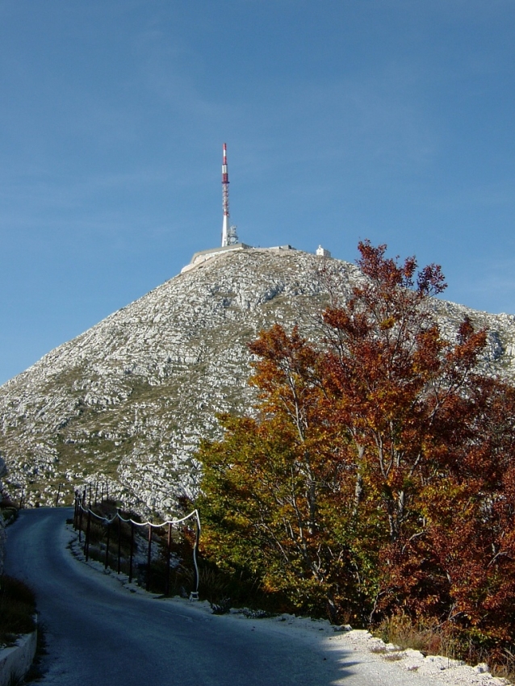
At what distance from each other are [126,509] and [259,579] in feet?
109

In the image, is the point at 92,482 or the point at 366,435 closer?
the point at 366,435

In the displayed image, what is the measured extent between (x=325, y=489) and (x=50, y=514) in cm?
3311

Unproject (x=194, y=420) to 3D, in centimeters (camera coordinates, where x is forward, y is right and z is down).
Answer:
(7269, -732, 900)

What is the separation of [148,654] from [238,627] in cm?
307

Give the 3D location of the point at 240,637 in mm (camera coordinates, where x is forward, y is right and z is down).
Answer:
(12148, -320, 5682)

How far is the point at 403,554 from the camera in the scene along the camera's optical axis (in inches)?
629

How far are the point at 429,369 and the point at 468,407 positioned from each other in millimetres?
2221

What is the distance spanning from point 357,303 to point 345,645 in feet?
38.4

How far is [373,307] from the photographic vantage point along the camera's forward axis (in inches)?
740

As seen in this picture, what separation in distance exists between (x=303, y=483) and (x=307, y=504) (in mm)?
1995

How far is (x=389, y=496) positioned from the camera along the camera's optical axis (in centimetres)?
1638

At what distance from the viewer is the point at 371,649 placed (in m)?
11.0

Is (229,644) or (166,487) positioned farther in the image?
(166,487)

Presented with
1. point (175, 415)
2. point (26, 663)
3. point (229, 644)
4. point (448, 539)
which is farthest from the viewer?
point (175, 415)

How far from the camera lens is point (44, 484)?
211 ft

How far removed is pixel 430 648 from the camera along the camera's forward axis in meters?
11.0

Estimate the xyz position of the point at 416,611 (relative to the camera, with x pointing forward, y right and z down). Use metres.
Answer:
(15.95, 4.02, 6.81)

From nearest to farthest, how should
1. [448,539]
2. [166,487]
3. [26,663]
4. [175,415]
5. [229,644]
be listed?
[26,663]
[229,644]
[448,539]
[166,487]
[175,415]

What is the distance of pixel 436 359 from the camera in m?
17.7

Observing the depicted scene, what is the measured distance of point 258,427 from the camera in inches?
789

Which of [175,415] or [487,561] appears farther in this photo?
[175,415]

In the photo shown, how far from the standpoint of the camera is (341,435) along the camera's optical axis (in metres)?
19.0
